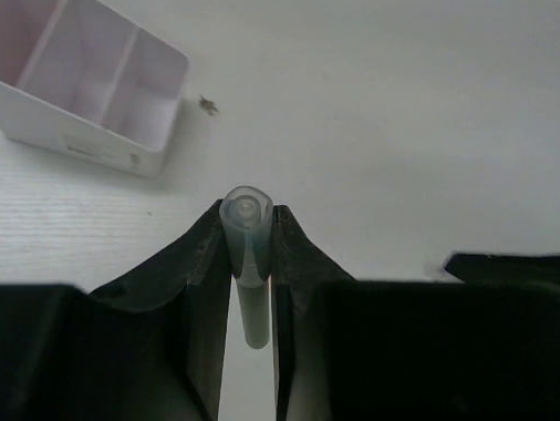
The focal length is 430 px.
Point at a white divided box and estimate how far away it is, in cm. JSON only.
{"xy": [63, 72], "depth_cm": 36.7}
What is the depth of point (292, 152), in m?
0.437
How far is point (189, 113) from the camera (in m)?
0.421
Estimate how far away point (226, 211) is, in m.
0.131
